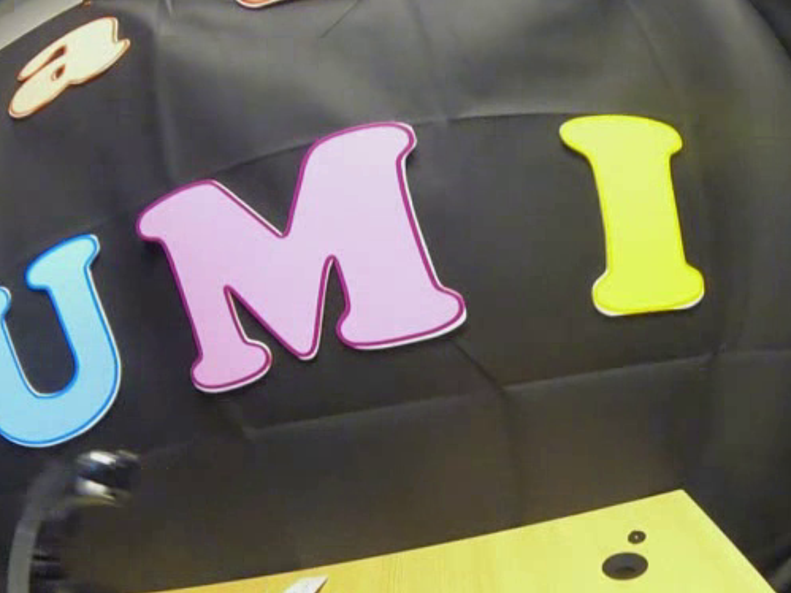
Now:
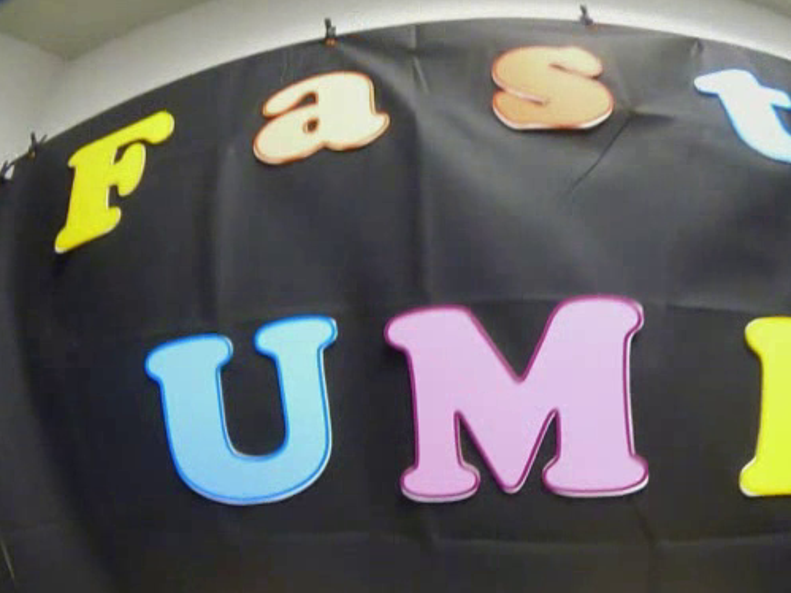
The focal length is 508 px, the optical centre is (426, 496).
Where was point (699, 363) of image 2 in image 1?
[505, 176]
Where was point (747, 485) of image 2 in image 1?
[604, 304]
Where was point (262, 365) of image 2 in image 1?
[38, 301]
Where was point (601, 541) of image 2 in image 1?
[433, 396]
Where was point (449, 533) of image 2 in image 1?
[259, 422]
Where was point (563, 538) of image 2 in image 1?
[386, 401]
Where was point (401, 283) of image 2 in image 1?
[148, 178]
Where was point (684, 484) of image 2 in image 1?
[517, 313]
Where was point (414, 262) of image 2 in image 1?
[157, 154]
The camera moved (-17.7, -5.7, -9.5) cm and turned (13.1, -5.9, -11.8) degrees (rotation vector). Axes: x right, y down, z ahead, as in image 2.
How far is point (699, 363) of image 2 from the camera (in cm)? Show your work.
Match in image 1: (505, 176)
Lens distortion: too large to triangulate
Depth by eye: about 62.8 cm
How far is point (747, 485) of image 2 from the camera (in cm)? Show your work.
Match in image 1: (604, 304)
Lens distortion: too large to triangulate
Depth by eye: about 66.7 cm
